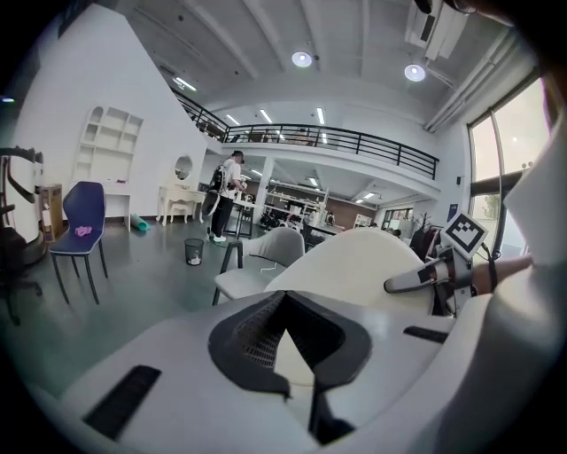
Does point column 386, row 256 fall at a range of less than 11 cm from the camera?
no

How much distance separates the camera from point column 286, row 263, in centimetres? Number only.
91.8

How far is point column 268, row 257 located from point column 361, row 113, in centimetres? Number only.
526.4

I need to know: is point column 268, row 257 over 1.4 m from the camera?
no

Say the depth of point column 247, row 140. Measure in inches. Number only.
193.4

